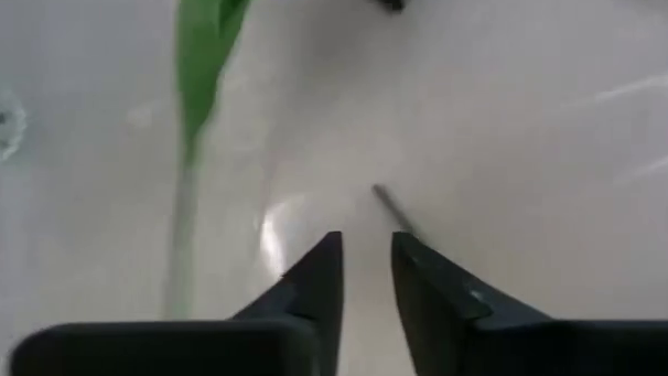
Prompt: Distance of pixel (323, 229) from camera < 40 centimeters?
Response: Yes.

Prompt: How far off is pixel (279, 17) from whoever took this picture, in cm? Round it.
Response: 22 centimeters.

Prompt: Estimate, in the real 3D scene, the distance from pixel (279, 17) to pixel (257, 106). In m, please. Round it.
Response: 0.06 meters.

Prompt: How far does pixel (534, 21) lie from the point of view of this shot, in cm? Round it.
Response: 21 centimeters.

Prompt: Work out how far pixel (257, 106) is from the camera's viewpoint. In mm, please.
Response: 220 millimeters.

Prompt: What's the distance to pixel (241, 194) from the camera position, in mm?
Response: 216 millimeters.

